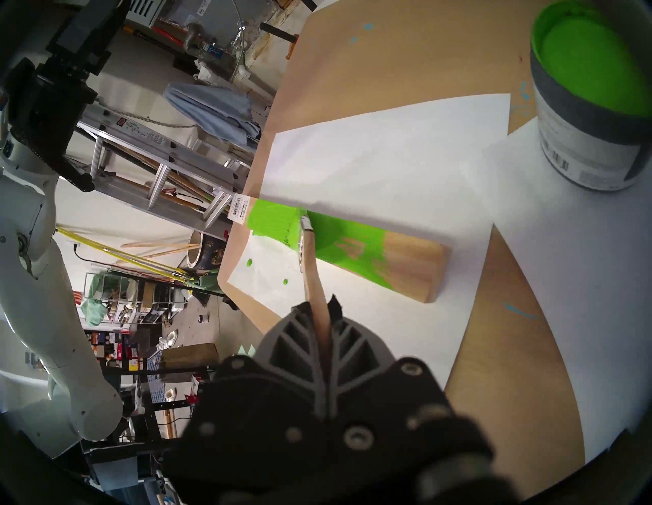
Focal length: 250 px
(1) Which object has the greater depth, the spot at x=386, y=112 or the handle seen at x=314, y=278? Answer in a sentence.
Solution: Of the spot at x=386, y=112 and the handle seen at x=314, y=278, the more remote from the camera is the spot at x=386, y=112.
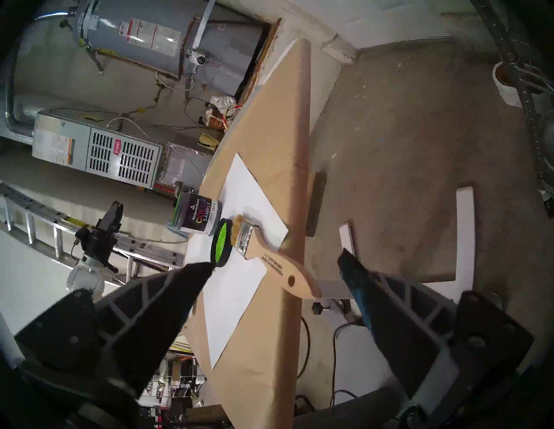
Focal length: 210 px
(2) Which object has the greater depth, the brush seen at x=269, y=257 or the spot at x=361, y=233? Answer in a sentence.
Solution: Of the brush seen at x=269, y=257 and the spot at x=361, y=233, the more remote from the camera is the spot at x=361, y=233.
